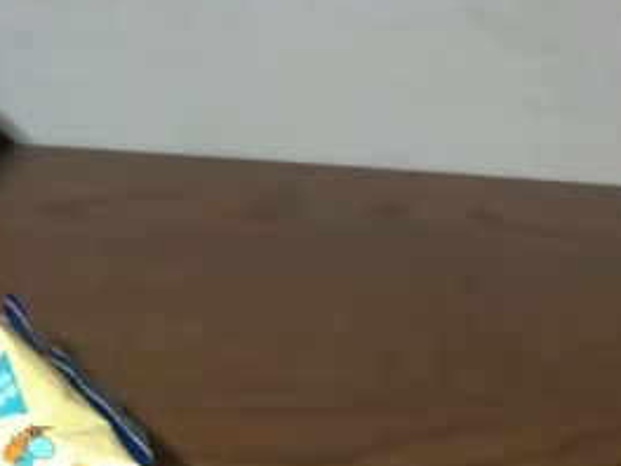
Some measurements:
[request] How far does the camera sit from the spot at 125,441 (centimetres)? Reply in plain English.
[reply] The spot at 125,441 sits 26.4 centimetres from the camera.
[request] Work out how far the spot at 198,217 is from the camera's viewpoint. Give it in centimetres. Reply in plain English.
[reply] The range from the camera to the spot at 198,217 is 53.6 centimetres.
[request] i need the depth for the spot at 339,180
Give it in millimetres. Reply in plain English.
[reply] The camera sees the spot at 339,180 at a depth of 611 millimetres.
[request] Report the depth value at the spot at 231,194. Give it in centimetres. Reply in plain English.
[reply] Measured from the camera, the spot at 231,194 is 57.2 centimetres away.
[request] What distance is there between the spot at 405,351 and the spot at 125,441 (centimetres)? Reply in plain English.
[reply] Straight-line distance, the spot at 405,351 to the spot at 125,441: 19.1 centimetres.
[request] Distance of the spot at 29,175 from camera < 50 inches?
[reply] yes
